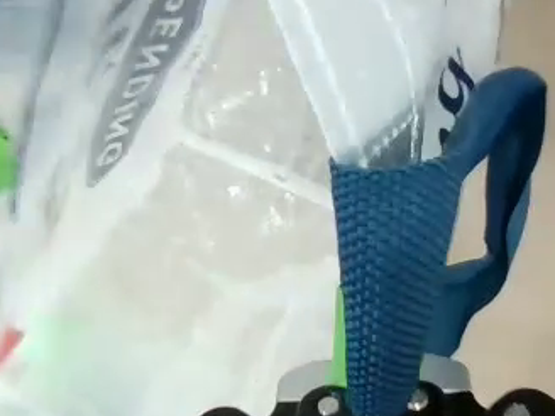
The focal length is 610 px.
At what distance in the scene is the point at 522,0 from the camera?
1.066ft

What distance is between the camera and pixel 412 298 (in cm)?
9.9

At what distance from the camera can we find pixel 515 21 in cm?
33.3

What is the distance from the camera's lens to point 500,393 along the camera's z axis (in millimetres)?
490
